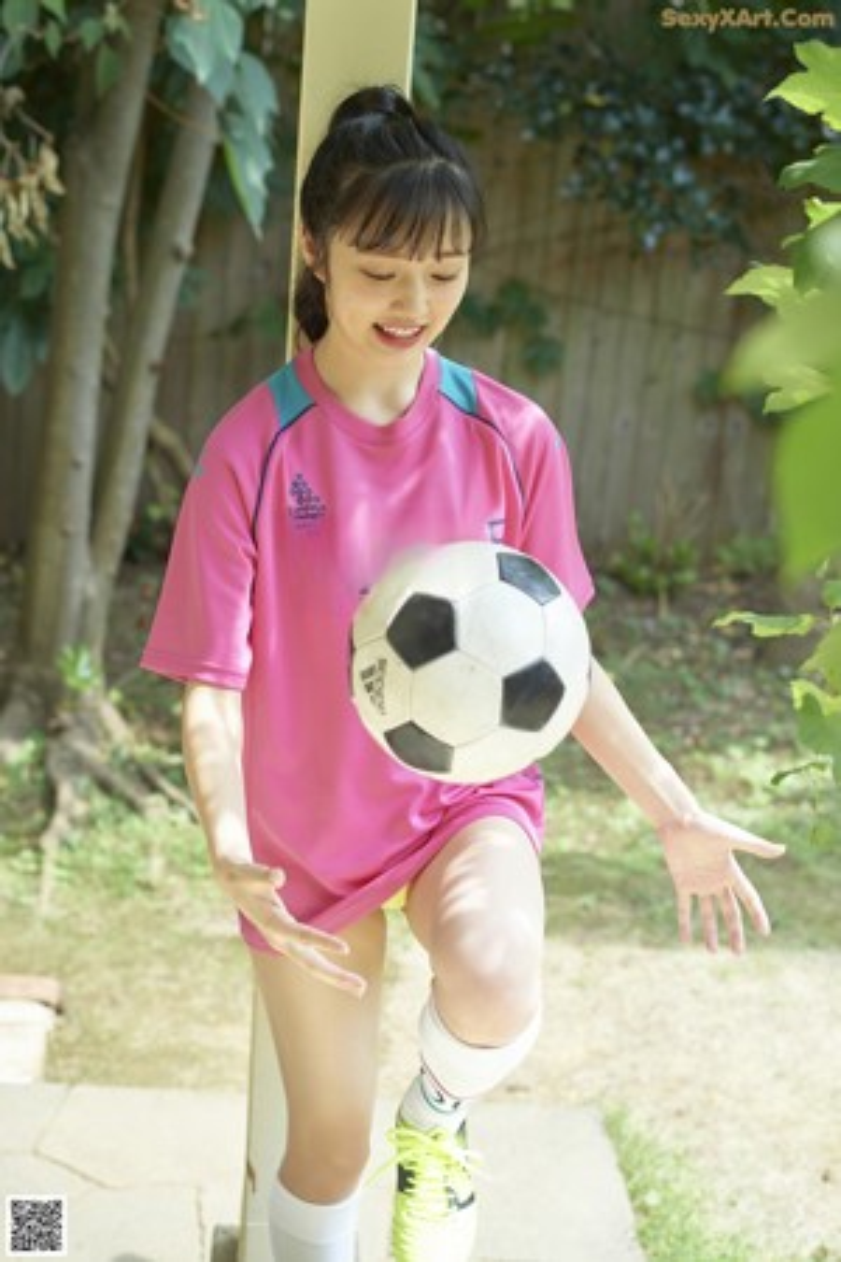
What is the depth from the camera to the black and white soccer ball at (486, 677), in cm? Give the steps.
Opposite edges: (472, 540), (472, 785)
Real span across the view ≈ 21.1 cm
Span in the image = 785 − 540 = 245 px
Focal length ≈ 3230 px
Distance from the camera = focal length × real span / span in the image = 3230 × 21.1 / 245 = 278.2 cm
